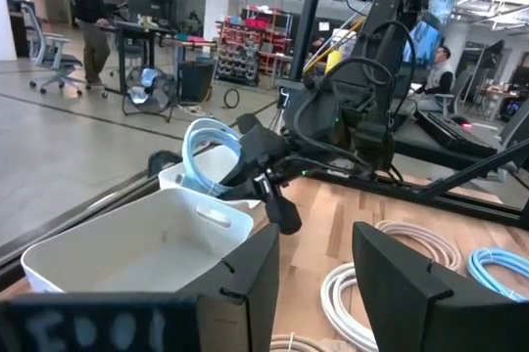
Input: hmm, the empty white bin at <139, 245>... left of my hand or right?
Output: Left.
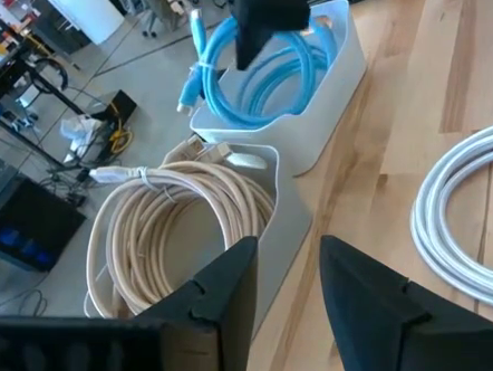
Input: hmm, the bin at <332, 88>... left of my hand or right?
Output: Right.
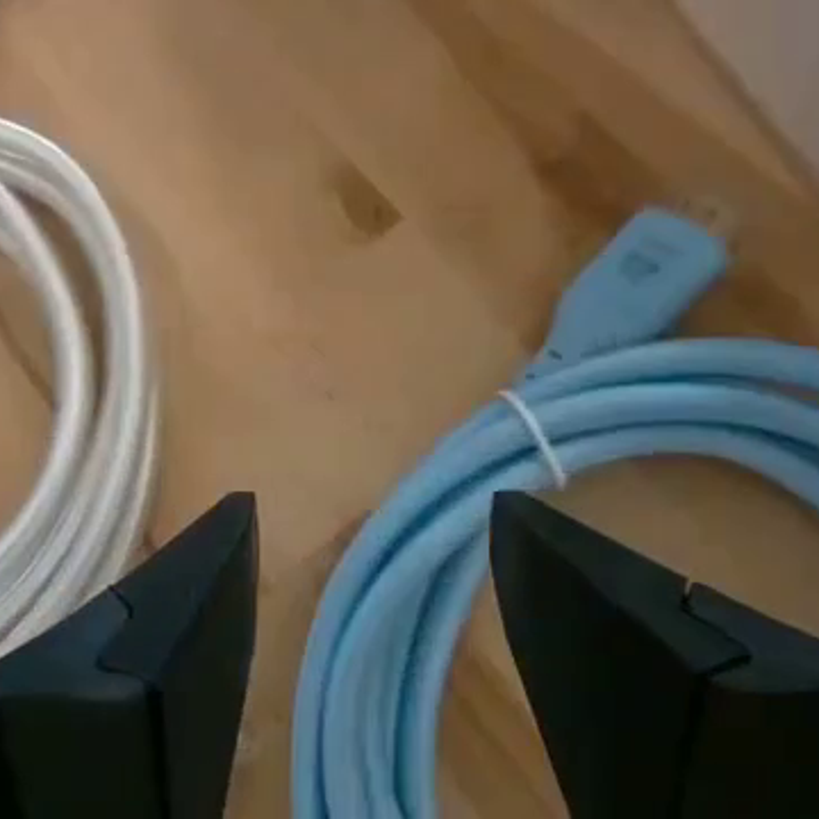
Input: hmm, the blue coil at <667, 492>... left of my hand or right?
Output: Right.
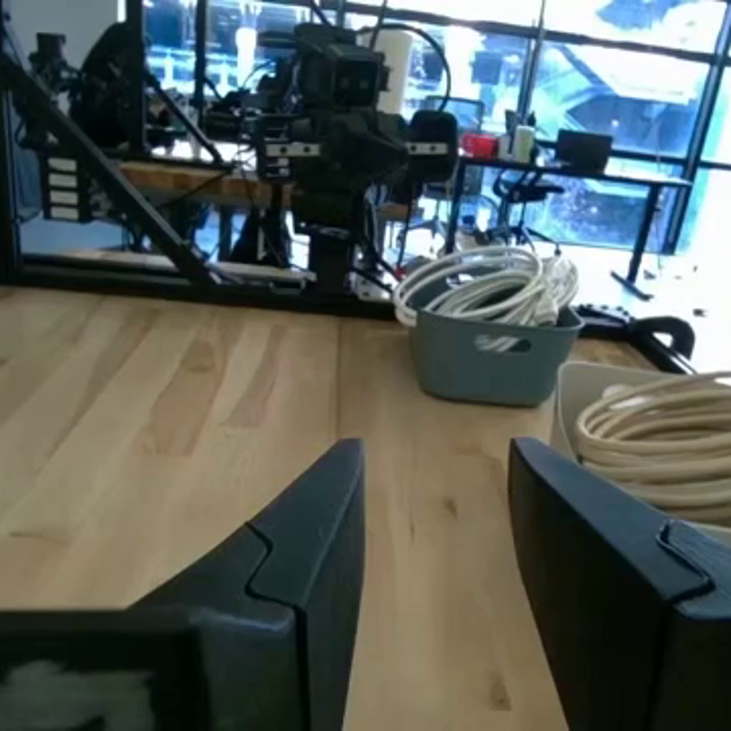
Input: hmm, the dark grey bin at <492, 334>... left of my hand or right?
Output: Right.
